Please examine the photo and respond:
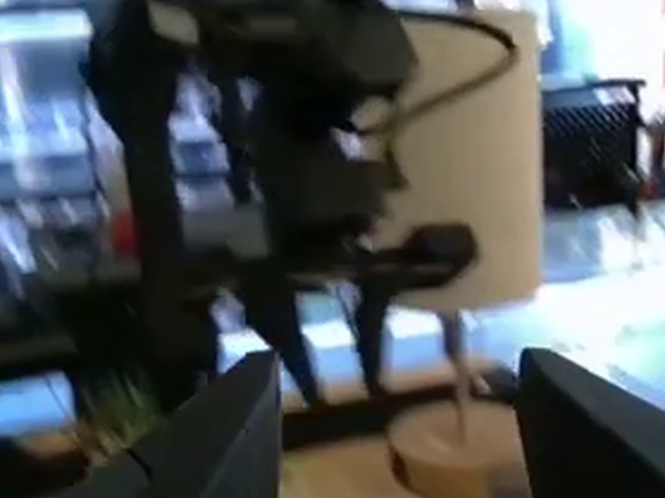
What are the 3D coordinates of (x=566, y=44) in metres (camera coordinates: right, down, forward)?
(1.034, -0.907, 3.435)

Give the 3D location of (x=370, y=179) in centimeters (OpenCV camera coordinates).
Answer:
(2.3, -4.1, 46.3)

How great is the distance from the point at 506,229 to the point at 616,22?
10.494 ft

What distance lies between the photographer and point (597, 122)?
8.745 feet

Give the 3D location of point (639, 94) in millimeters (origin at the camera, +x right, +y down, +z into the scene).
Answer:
(1060, -534, 2672)

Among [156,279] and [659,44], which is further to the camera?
[659,44]

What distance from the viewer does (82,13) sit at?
9.882 ft

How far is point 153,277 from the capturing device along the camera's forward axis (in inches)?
28.35

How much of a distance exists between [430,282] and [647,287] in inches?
144.21

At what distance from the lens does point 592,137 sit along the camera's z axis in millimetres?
2680

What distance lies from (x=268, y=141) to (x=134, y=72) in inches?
8.62

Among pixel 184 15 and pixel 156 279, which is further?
pixel 156 279

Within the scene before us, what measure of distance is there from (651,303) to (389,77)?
3.773 metres

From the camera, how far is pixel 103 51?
0.665 m

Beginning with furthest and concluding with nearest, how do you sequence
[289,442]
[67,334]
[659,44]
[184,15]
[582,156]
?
[659,44], [582,156], [67,334], [289,442], [184,15]

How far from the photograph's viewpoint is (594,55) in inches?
136.68

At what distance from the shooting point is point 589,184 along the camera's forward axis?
2742 mm

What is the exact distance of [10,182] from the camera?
121.17 inches

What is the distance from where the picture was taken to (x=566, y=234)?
3.818 m

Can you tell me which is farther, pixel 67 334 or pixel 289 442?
pixel 67 334

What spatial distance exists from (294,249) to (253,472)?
1.224 ft

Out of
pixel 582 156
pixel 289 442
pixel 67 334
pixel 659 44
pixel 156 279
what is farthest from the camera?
pixel 659 44

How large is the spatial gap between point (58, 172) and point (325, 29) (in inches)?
112.63
